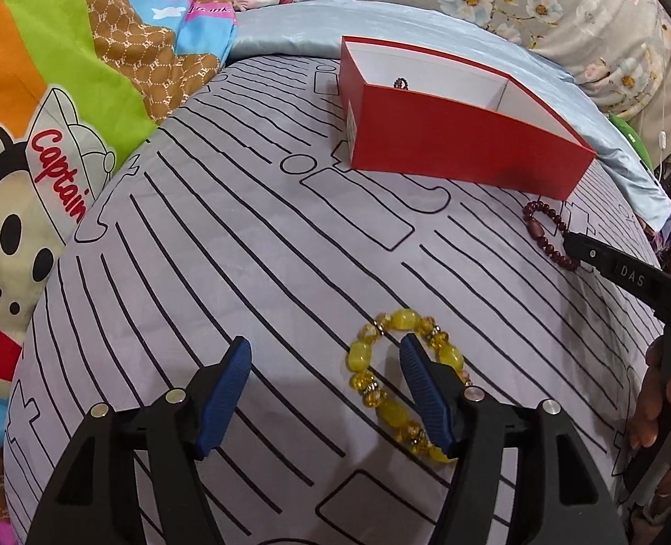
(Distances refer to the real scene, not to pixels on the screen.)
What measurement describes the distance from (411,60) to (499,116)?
0.180 meters

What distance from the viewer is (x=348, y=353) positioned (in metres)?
0.125

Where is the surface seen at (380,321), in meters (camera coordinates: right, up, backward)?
(0.022, -0.023, -0.133)

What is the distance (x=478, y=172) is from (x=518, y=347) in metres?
0.133

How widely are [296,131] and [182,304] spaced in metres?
0.163

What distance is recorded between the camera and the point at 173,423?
0.060 m

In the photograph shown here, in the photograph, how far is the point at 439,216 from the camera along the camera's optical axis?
0.175 meters

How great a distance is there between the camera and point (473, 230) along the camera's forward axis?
0.567ft

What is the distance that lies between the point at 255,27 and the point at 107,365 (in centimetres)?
54.6

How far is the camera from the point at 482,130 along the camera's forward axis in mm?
157

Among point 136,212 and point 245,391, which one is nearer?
point 245,391

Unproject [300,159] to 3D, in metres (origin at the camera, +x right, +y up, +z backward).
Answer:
(-0.024, 0.081, -0.191)

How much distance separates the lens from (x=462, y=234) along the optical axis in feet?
0.556

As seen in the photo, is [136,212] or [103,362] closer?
[103,362]

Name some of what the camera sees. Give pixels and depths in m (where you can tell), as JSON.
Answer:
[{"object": "yellow bead bracelet", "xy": [404, 322]}, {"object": "striped grey cloth", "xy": [231, 251], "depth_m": 0.145}, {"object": "cartoon monkey blanket", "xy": [47, 103]}, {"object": "box", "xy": [453, 135], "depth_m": 0.163}]

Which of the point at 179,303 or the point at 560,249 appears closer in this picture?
the point at 179,303

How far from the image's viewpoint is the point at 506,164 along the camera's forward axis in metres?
0.180

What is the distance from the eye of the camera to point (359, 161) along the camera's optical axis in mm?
184
